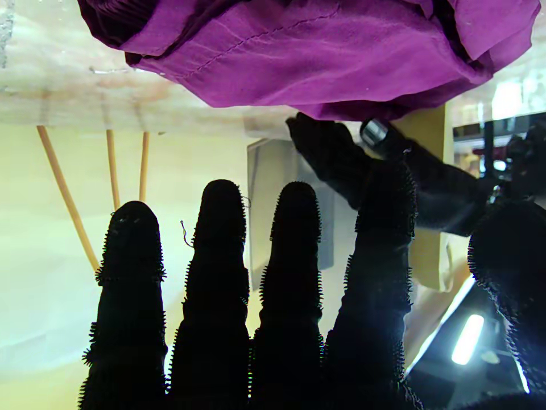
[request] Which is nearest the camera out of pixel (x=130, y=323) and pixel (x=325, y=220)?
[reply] The nearer one is pixel (x=130, y=323).
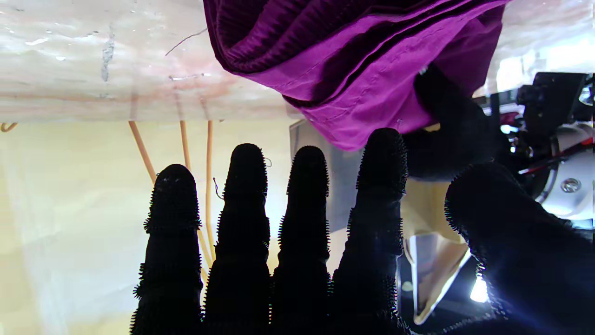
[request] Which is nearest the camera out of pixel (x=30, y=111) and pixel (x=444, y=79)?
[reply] The nearer one is pixel (x=444, y=79).
